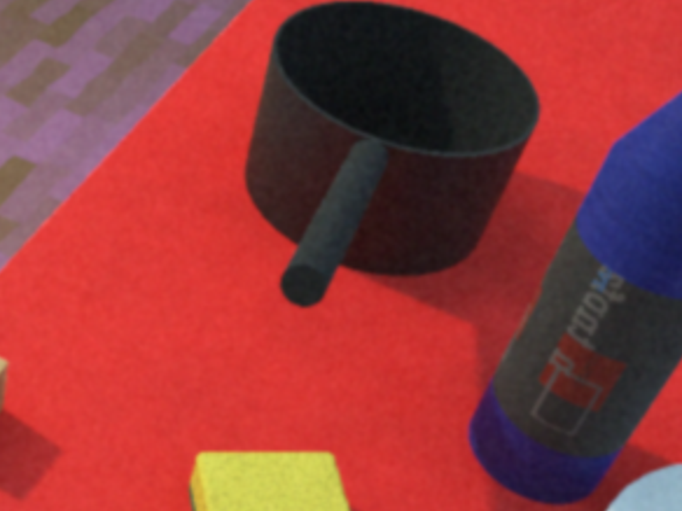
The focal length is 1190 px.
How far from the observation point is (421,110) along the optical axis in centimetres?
85.1

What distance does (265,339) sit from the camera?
0.674 metres

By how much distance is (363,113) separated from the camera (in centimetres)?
86.0

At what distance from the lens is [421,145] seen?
86.0 centimetres

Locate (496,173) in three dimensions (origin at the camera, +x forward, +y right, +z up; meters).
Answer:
(0.722, 0.091, 0.048)

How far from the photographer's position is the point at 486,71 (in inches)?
31.86

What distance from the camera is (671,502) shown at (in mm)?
639

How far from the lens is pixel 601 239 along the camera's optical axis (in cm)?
54.7

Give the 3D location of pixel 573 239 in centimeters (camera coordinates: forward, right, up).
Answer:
(56.8, 10.7, 0.7)

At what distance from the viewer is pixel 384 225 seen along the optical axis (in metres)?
0.718

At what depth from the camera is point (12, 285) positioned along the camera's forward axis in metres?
0.653
